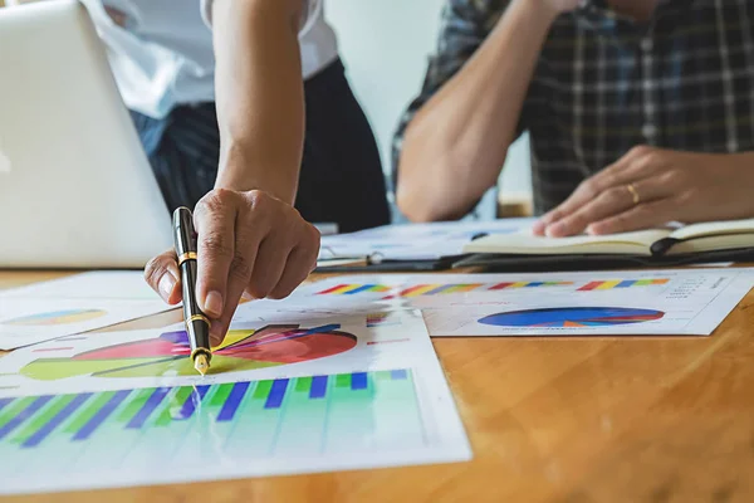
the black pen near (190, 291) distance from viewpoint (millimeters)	953
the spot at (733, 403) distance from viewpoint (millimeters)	774
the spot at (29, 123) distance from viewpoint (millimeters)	1305
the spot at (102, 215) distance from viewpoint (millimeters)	1334
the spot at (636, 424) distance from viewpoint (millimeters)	751
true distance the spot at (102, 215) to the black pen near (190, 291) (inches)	16
